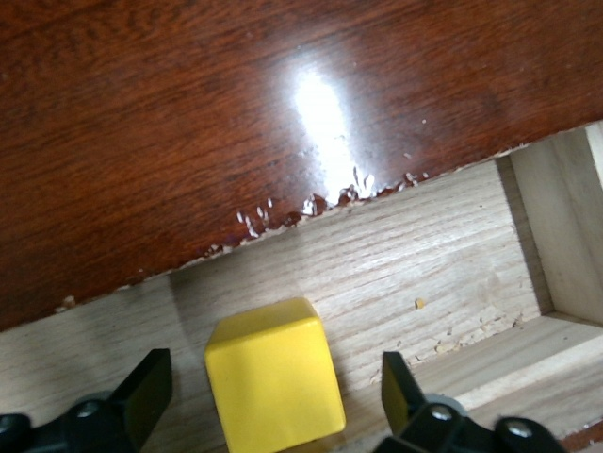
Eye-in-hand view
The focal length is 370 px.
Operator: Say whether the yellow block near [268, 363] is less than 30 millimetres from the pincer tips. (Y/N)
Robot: Y
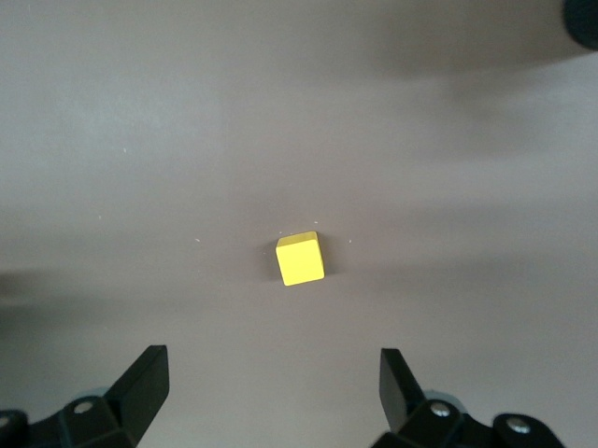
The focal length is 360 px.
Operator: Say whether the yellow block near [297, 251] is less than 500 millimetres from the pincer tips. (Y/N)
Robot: Y
